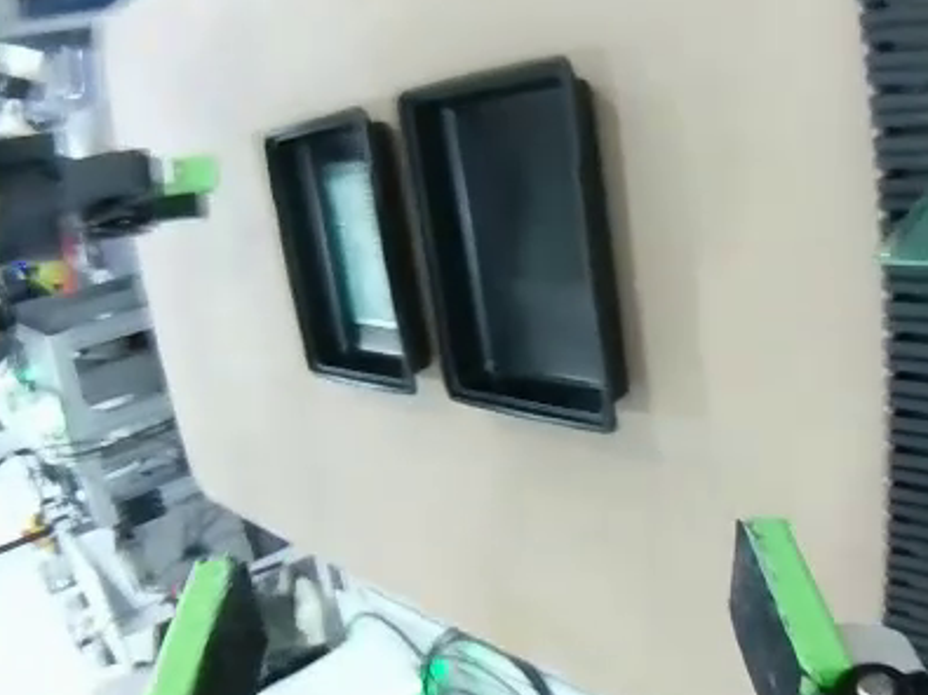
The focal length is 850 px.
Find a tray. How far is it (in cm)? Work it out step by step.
Pixel: (503, 163)
Edges: (490, 74), (547, 419)
Apparent size = sqrt((547 - 490)^2 + (419 - 74)^2) = 350 px
Actual size: about 18.9 cm
Distance = focal length * actual size / apparent size = 850 * 18.9 / 350 = 45.9 cm
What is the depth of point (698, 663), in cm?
47.2
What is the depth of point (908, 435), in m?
0.323
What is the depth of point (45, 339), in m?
2.236
